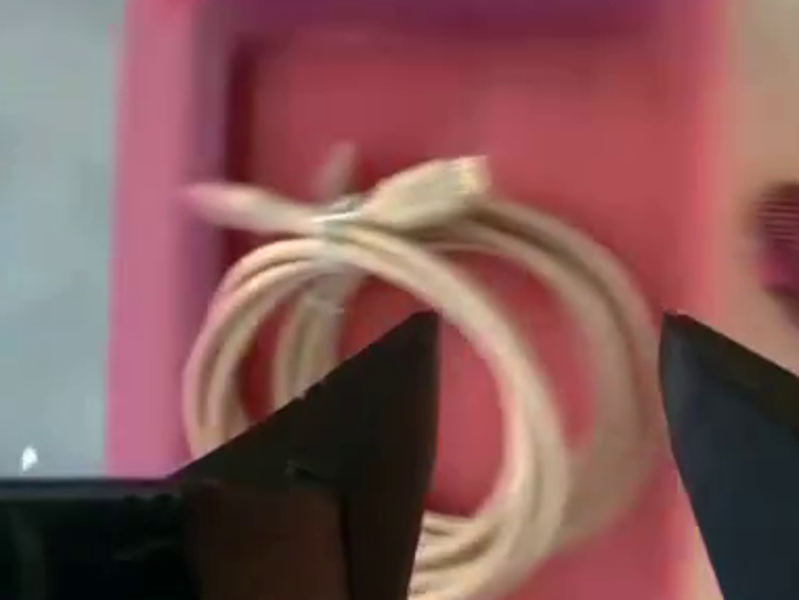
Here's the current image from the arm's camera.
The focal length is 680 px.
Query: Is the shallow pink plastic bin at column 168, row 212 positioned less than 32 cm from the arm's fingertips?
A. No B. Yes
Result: B.
